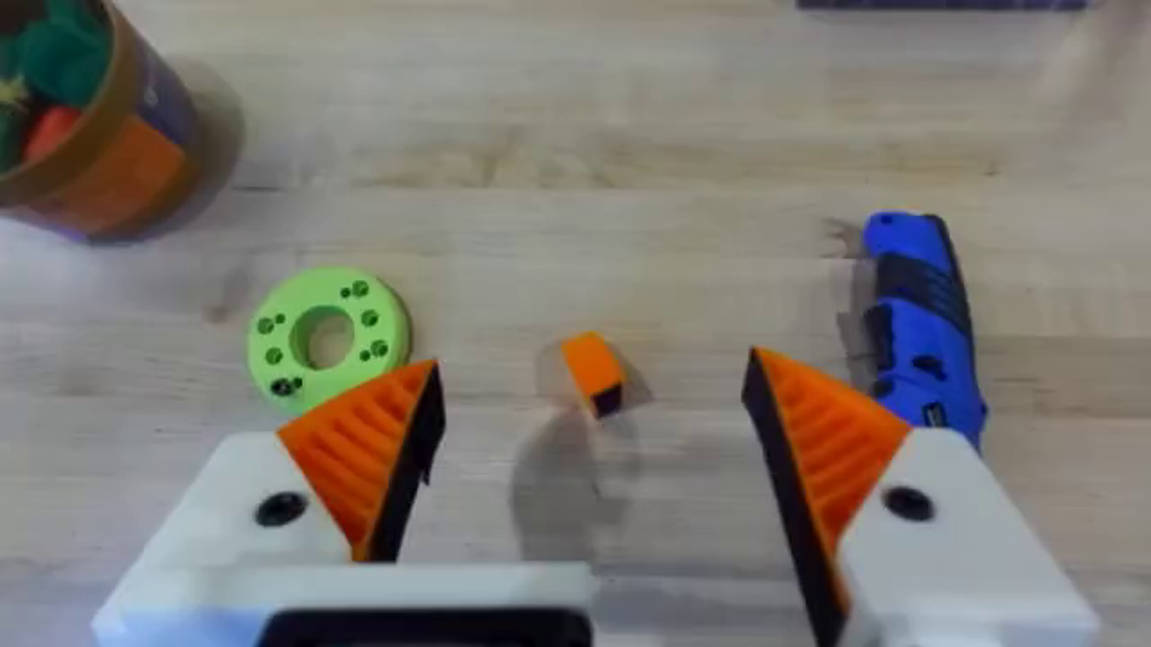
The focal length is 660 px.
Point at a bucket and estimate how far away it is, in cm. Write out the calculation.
Position in the image: (110, 182)
Edge pixels: (69, 233), (161, 58)
Size in pixels = sqrt((161 - 69)^2 + (233 - 58)^2) = 198 px
Physical size: about 11.5 cm
Depth = focal length * physical size / size in pixels = 660 * 11.5 / 198 = 38.3 cm
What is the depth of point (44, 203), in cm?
34.6
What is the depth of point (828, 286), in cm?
38.5
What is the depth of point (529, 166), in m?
0.415
